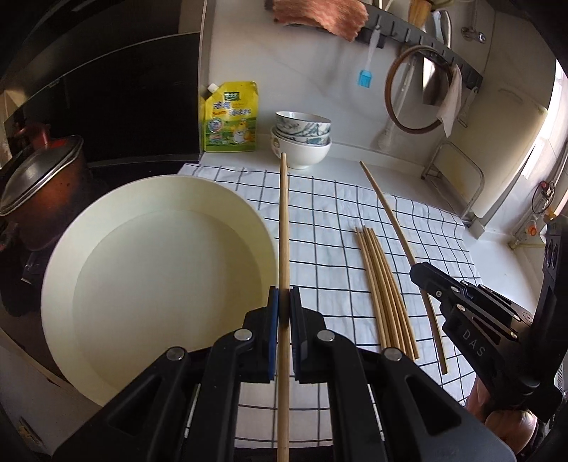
The large white bowl at pixel [105, 198] sits 22.5 centimetres from the camera.
The distance from the camera to the point at [223, 127] exceeds that to the wooden chopstick at pixel [284, 227] by 29.6 centimetres.
The distance of the yellow pouch at pixel [230, 117] from the point at [369, 321] is about 49.3 centimetres.
Straight-line distance, the large white bowl at pixel [105, 198] to the point at [137, 152]: 26.9 centimetres.
